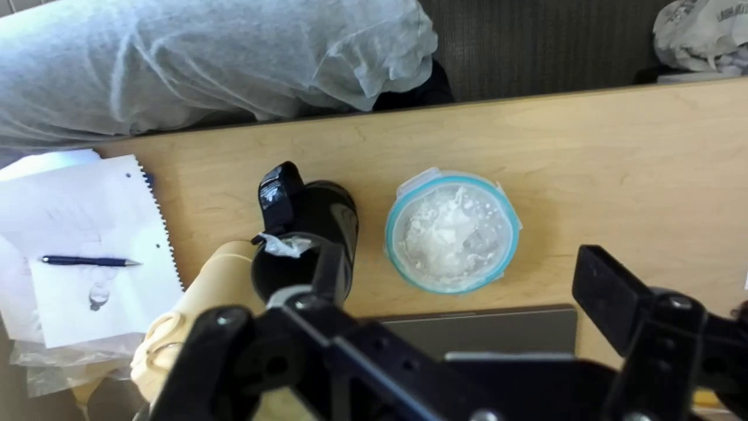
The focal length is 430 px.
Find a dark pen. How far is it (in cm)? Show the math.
Pixel: (63, 261)
Opposite edges: (40, 260), (139, 262)
Size in the image = √((139 - 40)² + (262 - 260)²) = 99 px
Actual size ≈ 13.4 cm
Depth = focal length × actual size / size in the image = 430 × 13.4 / 99 = 58.2 cm
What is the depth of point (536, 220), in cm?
60.0
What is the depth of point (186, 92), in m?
0.430
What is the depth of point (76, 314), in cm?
63.7
